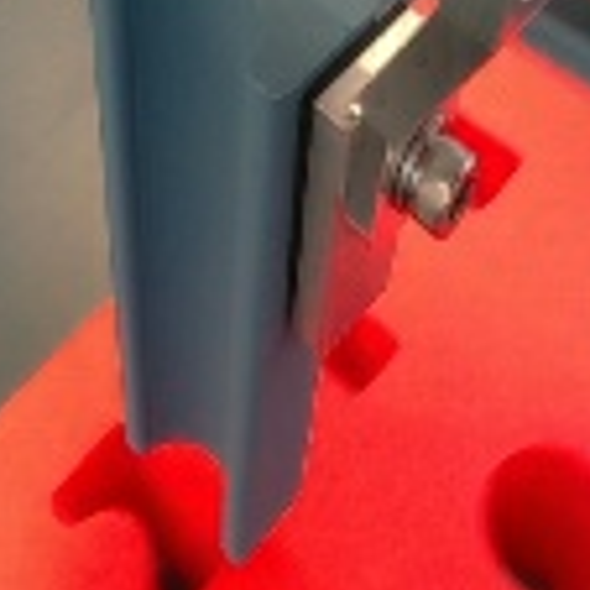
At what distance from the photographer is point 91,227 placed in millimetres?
313

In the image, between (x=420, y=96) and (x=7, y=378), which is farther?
(x=7, y=378)

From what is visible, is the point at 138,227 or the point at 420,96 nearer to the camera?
the point at 420,96

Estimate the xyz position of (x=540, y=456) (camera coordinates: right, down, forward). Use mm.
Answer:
(63, 32, 217)

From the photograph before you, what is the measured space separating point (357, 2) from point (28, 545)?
130mm

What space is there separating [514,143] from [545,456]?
86 mm

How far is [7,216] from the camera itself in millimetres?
313

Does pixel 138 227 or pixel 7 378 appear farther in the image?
pixel 7 378

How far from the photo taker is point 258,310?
135 mm

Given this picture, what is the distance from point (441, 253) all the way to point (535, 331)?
32mm

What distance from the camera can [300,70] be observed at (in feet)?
0.38

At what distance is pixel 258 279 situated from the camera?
131 millimetres

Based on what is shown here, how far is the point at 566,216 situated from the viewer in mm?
256

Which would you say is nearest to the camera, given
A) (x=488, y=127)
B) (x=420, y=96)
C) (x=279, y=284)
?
(x=420, y=96)

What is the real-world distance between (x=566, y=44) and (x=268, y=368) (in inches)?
10.92

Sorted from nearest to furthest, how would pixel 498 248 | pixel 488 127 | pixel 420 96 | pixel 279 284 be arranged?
pixel 420 96, pixel 279 284, pixel 498 248, pixel 488 127

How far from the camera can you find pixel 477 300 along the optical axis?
23.8cm

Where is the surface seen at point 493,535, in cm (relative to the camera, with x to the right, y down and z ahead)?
(5.4, 5.0, 22.9)

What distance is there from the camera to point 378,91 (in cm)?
11.3

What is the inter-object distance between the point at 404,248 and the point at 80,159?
150 millimetres

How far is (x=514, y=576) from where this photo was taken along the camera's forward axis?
0.24 metres

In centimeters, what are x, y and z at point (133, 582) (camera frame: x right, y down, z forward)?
(-3.9, 5.2, 19.0)

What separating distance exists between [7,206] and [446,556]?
205 mm
